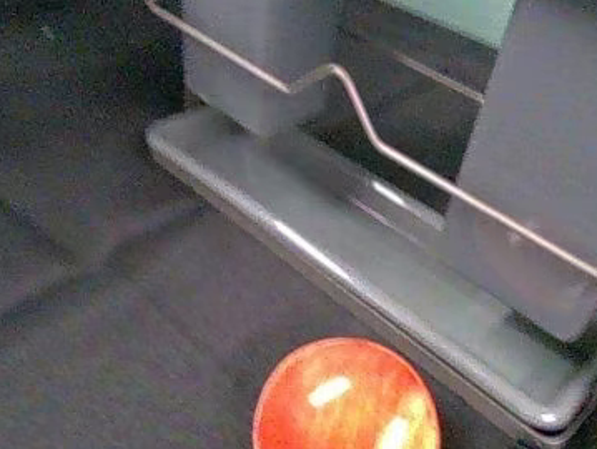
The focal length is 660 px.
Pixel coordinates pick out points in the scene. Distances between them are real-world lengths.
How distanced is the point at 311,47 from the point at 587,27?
0.129 metres

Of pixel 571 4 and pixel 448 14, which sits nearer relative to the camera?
pixel 571 4

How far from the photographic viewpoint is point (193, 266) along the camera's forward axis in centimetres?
28.7

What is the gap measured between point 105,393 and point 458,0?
41.1cm

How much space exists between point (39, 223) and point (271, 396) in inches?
5.85

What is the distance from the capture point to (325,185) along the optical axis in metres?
0.327

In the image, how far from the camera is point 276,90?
0.277 m

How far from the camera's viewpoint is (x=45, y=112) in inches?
14.29

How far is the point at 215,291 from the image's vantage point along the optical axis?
0.910 ft

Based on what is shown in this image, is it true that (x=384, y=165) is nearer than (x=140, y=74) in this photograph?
Yes

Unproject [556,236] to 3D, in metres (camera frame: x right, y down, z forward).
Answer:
(0.080, 0.004, 0.206)

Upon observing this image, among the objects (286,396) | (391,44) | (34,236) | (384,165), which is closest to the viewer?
(286,396)

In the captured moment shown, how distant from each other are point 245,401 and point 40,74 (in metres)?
0.256

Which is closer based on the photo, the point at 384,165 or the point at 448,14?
the point at 384,165

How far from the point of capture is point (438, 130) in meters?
0.396

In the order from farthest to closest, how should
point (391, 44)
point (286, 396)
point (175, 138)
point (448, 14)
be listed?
point (448, 14), point (391, 44), point (175, 138), point (286, 396)

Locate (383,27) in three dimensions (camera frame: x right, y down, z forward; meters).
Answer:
(0.062, -0.144, 0.498)

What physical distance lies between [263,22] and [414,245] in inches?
4.61

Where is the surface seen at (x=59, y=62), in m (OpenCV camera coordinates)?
(-0.147, -0.099, 0.406)

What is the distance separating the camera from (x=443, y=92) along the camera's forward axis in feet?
1.398

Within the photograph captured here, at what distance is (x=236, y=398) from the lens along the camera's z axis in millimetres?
239

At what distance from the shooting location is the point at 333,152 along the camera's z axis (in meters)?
0.337

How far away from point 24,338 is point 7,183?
0.323ft
